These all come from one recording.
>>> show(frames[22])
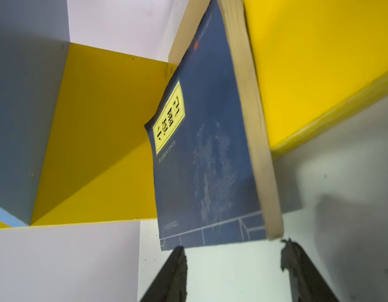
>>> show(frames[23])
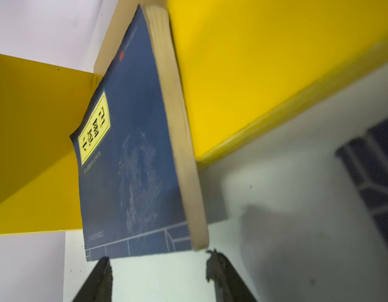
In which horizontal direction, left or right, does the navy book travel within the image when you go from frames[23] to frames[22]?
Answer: Right.
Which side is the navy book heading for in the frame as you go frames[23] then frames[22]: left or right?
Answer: Right.
